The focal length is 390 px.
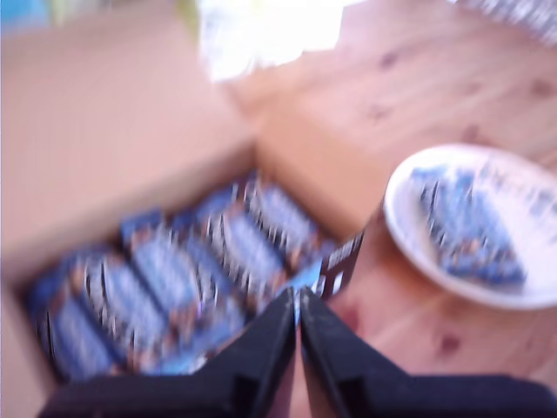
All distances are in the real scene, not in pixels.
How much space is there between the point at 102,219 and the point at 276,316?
252mm

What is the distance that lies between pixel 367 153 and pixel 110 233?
0.315m

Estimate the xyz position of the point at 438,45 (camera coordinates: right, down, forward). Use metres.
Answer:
(0.264, -0.288, 0.680)

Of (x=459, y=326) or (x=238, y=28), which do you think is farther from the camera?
(x=238, y=28)

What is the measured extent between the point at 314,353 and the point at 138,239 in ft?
0.856

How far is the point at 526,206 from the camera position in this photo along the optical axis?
0.423 metres

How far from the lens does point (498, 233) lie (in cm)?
37.8

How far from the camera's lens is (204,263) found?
31.2 cm

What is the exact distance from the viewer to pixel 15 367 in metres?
0.226

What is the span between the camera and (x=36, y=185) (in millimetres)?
297

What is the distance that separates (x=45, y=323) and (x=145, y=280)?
74 millimetres

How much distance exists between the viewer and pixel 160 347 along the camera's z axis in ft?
0.872

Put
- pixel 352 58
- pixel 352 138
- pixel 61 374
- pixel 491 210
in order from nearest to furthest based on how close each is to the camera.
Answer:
pixel 61 374 → pixel 491 210 → pixel 352 138 → pixel 352 58

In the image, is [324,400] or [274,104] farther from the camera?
[274,104]

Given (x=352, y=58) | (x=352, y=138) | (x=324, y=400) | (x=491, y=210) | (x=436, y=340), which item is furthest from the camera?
(x=352, y=58)

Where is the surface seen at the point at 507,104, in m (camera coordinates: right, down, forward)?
(0.319, -0.156, 0.566)

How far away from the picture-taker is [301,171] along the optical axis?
339mm

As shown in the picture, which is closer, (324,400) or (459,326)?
(324,400)

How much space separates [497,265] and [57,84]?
407 mm

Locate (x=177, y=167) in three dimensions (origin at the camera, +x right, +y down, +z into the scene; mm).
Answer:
(-91, -39, 336)

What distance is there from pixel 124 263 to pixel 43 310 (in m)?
0.066

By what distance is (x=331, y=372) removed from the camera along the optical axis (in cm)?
8.0

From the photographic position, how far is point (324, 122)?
0.538 metres
